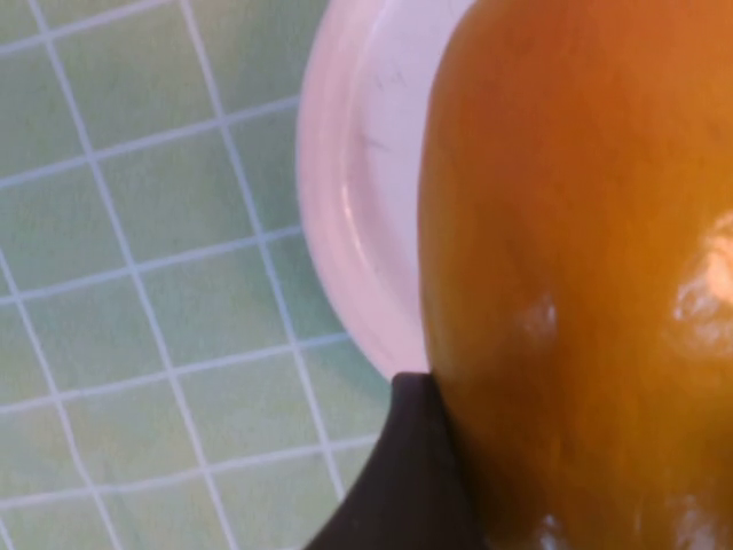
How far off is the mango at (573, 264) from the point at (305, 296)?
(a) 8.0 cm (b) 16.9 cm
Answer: b
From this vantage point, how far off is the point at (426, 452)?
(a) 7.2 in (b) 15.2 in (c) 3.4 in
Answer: c
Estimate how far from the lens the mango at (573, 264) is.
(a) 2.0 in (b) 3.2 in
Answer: b
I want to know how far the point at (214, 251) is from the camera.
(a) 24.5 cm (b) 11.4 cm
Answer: a
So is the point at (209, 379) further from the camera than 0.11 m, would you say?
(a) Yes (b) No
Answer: a
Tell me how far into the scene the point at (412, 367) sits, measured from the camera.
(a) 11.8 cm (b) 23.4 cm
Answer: b
